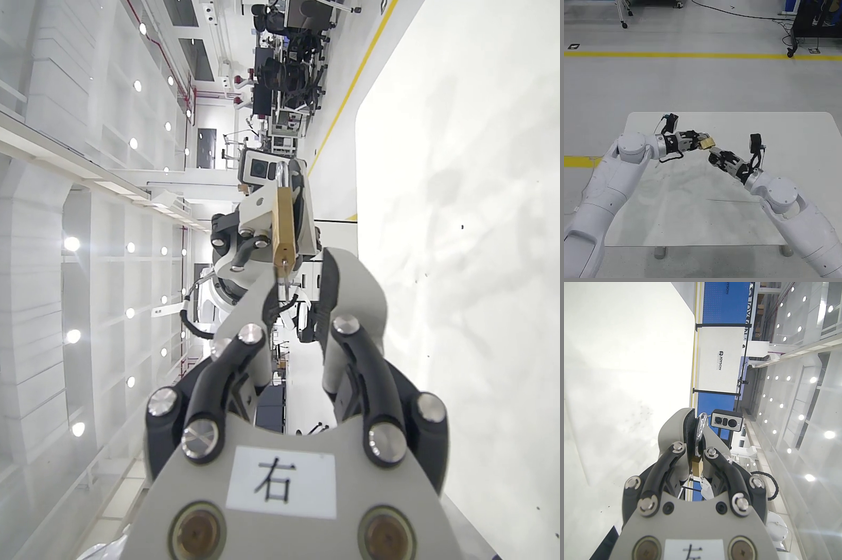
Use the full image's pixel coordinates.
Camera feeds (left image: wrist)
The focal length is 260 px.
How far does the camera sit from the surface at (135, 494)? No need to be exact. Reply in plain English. The surface at (135, 494) has a depth from the camera of 14 feet.
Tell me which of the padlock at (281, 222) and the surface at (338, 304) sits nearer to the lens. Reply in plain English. Of the padlock at (281, 222) and the surface at (338, 304), the lower depth value goes to the surface at (338, 304).
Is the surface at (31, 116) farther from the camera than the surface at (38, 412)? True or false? False.
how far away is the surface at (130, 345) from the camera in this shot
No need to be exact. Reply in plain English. The distance between the lens and the surface at (130, 345) is 16 feet.
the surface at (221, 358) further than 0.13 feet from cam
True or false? True.
